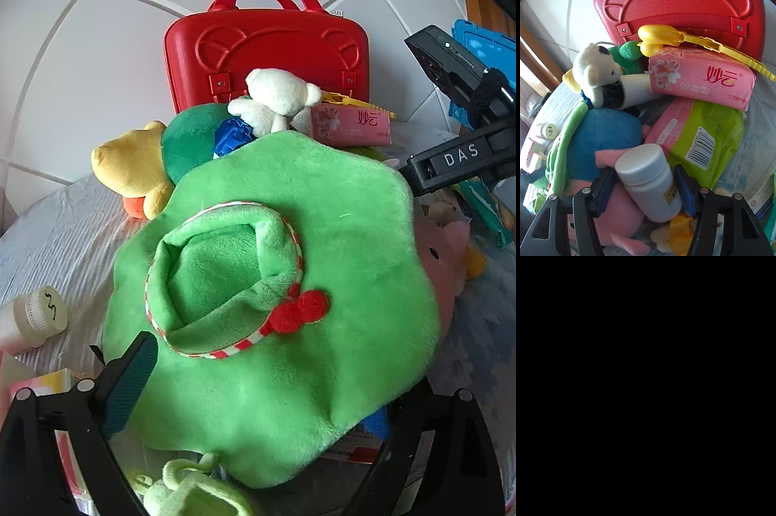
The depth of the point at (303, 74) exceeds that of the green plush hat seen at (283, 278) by 141 mm.
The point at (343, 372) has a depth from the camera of 80 mm.
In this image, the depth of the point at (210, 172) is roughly 168 mm.
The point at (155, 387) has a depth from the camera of 115 mm.
